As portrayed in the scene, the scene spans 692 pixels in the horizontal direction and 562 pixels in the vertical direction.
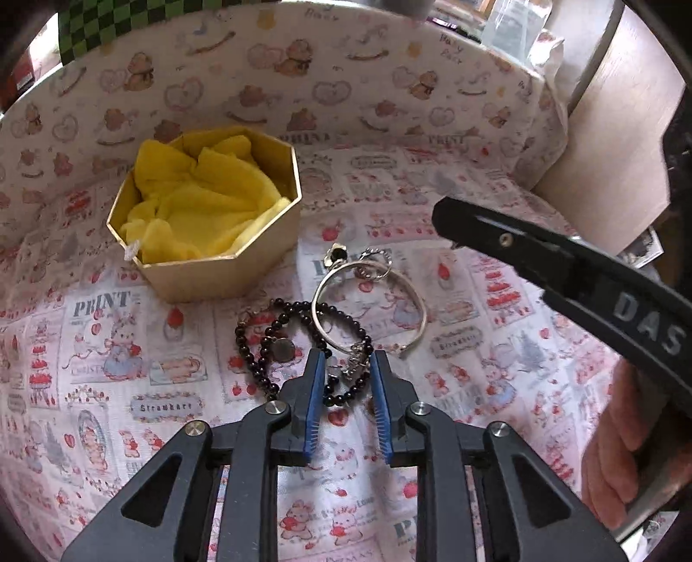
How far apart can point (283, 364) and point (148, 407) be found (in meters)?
0.081

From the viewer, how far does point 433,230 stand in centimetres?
19.6

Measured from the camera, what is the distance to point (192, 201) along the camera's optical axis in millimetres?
153

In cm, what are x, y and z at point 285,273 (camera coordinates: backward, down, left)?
(-15.8, -1.0, 3.5)

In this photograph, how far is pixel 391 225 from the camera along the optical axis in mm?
188

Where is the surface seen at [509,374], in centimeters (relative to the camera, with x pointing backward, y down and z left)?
(-15.0, 5.8, -11.4)

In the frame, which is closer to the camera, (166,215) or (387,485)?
(387,485)

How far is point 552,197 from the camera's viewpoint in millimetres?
311

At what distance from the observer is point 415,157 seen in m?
0.236

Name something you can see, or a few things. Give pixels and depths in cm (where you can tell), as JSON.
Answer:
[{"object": "thin silver bangle", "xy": [366, 302]}, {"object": "flat grey metal disc", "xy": [283, 349], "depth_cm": 13.6}, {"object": "dark flower-shaped charm", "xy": [335, 253], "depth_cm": 16.8}, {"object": "small twisted silver ring", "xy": [376, 264]}]

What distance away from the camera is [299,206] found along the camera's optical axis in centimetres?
14.0

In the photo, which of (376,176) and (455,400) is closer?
(455,400)

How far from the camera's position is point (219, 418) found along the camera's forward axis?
11.2 cm

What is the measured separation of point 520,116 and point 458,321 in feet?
1.000

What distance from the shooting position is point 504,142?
0.279m

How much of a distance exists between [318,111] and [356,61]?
0.208 ft

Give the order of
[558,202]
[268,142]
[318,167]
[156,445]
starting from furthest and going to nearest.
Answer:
[558,202] > [318,167] > [268,142] > [156,445]

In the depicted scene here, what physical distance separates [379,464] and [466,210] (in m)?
0.128
